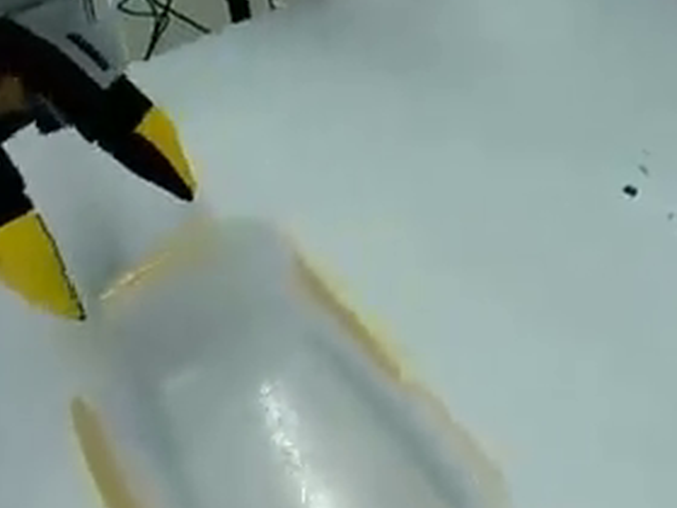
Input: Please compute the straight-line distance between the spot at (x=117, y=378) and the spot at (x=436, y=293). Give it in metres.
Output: 0.19
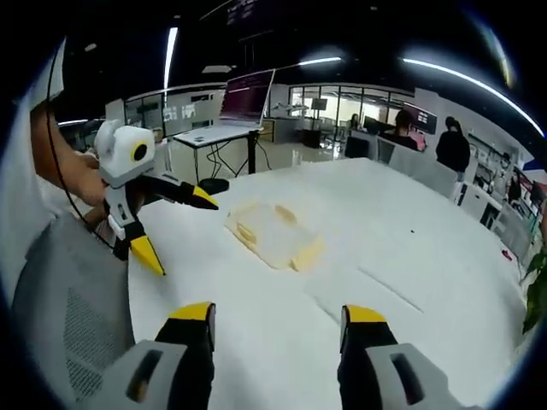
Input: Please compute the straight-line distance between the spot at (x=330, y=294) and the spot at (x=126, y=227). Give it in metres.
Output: 0.28
